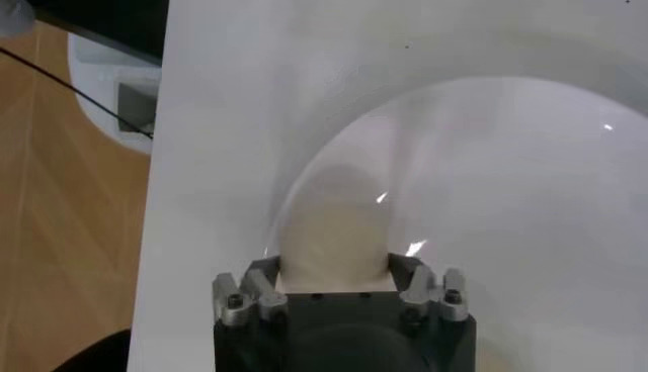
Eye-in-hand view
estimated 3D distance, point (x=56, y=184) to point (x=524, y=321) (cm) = 143.1
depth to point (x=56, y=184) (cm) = 115.7
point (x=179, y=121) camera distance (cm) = 28.1
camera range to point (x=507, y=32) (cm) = 24.7
